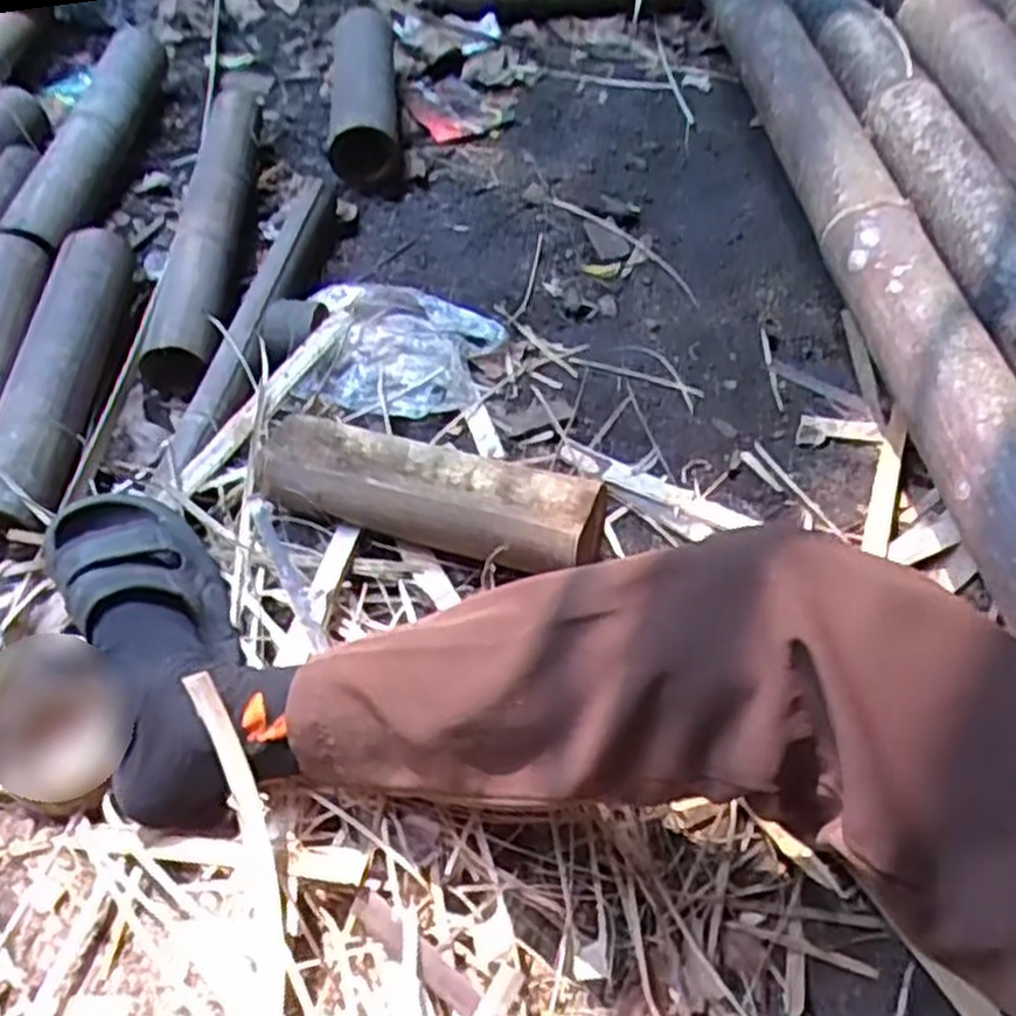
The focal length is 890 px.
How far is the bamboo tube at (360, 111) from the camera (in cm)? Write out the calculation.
Edge pixels: (354, 8), (367, 192)
Actual size ≈ 25.1 cm
Size in the image = sqrt((367 - 354)^2 + (192 - 8)^2) = 184 px
Depth = focal length * actual size / size in the image = 890 * 25.1 / 184 = 121.4 cm
